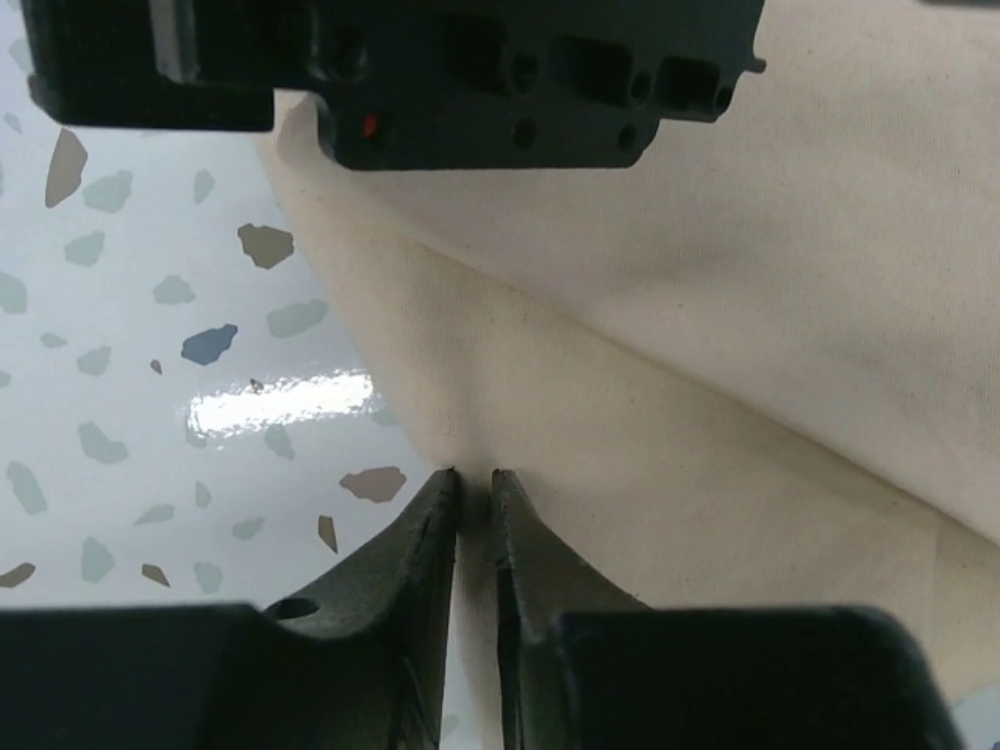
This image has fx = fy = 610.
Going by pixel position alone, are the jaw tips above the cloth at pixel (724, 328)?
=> No
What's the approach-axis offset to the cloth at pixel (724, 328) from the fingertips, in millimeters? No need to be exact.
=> 36 millimetres
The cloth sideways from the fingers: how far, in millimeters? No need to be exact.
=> Right 65 millimetres
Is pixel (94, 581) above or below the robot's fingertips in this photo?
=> Below
